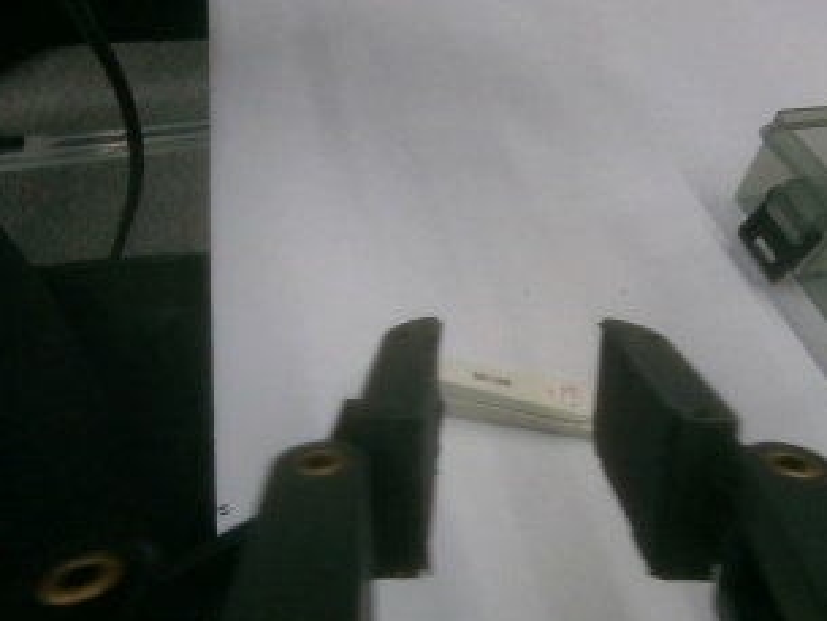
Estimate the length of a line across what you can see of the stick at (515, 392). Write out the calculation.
Physical size: about 1.6 cm
Edges: (511, 423), (519, 373)
Apparent size = sqrt((519 - 511)^2 + (423 - 373)^2) = 51 px
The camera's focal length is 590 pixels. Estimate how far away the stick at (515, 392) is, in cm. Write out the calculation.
Distance from the camera = focal length * physical size / apparent size = 590 * 1.6 / 51 = 18.5 cm
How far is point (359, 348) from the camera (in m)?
0.19
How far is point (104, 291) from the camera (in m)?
0.32
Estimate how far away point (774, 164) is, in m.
0.22
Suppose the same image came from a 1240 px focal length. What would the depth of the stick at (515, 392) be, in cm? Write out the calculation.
Distance from the camera = focal length * physical size / apparent size = 1240 * 1.6 / 51 = 38.9 cm
